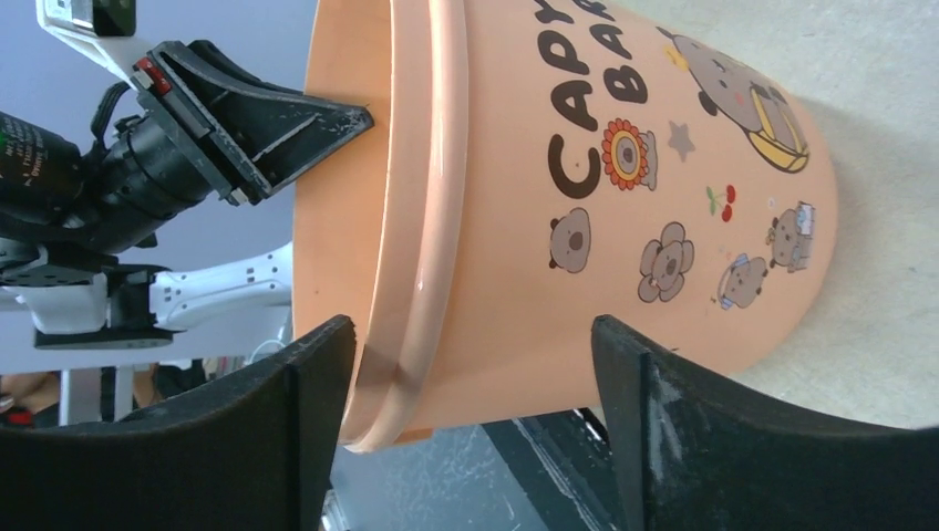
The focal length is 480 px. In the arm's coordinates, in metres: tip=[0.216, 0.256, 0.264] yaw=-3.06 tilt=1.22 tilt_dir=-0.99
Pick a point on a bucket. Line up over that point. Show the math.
Bucket: pixel (585, 177)
Going straight down, the gripper lands at: (473, 322)
Error right in the image ~ 0.022 m
Error up in the image ~ 0.046 m
Image right, in the arm's axes = (cos(yaw), sin(yaw)) = (cos(-3.06), sin(-3.06)) = (-0.997, -0.082)
Image up, in the arm's axes = (-sin(yaw), cos(yaw)) = (0.082, -0.997)
Move = error right * image right + error up * image up = 0.022 * (-0.997, -0.082) + 0.046 * (0.082, -0.997) = (-0.018, -0.048) m
Goal = tip + move = (0.216, 0.256) + (-0.018, -0.048) = (0.198, 0.208) m
Distance to move = sqrt((-0.018)**2 + (-0.048)**2) = 0.051 m
Lined up before the move (within 0.02 m)? 0.051 >= 0.02, so no
